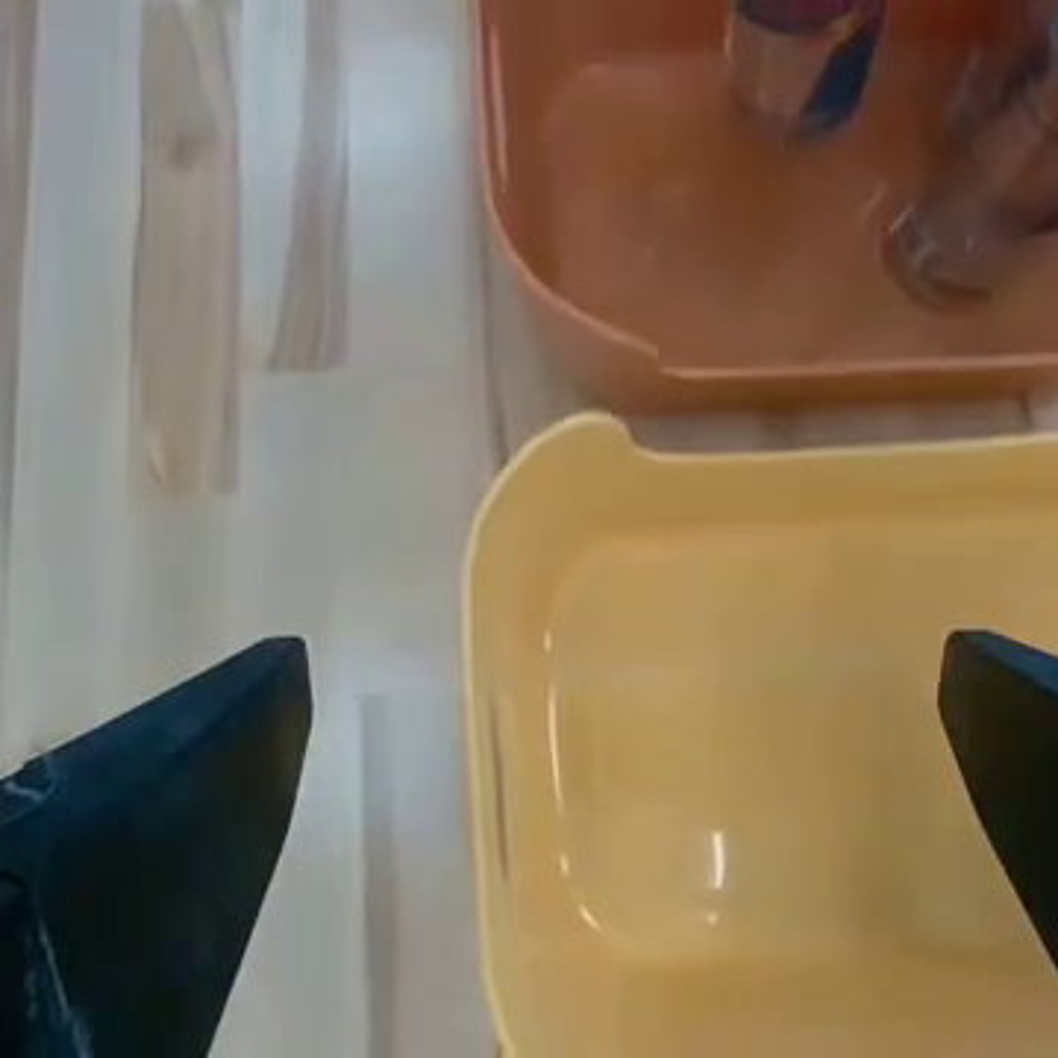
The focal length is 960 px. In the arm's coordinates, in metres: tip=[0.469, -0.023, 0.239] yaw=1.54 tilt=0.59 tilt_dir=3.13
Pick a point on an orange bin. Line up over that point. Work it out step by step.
Orange bin: pixel (915, 483)
Spot straight below the gripper: (596, 733)
Offset right in the image ≈ 0.108 m
Offset up in the image ≈ 0.083 m
Image right, in the arm's axes = (cos(yaw), sin(yaw)) = (cos(1.54), sin(1.54)) = (0.031, 1.000)
Image up, in the arm's axes = (-sin(yaw), cos(yaw)) = (-1.000, 0.031)
Move = offset right × image right + offset up × image up = 0.108 × (0.031, 1.000) + 0.083 × (-1.000, 0.031) = (-0.080, 0.111) m
New position = tip + move = (0.469, -0.023) + (-0.080, 0.111) = (0.389, 0.088) m
Length of the move = √((-0.080)² + 0.111²) = 0.137 m
Already lined up (within 0.02 m)? 0.137 ≥ 0.02, so no
